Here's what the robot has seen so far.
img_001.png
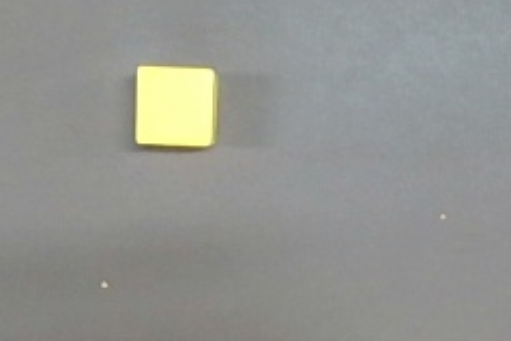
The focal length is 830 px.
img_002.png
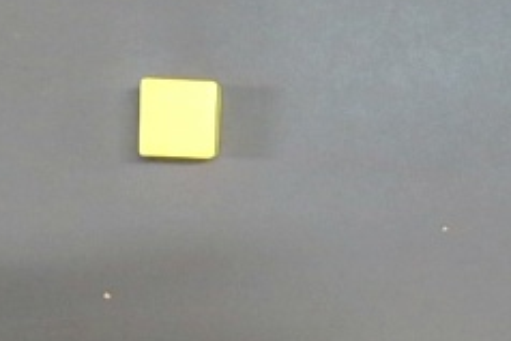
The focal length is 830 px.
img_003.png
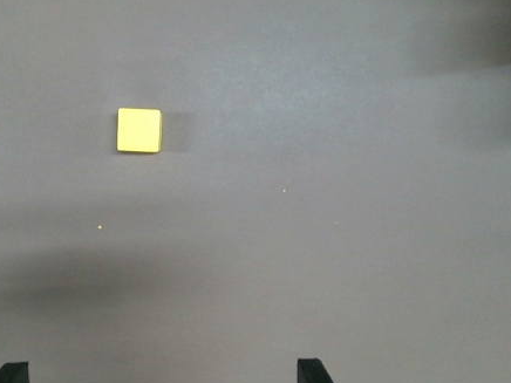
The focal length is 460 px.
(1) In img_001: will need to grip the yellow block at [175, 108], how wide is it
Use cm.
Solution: 5.5
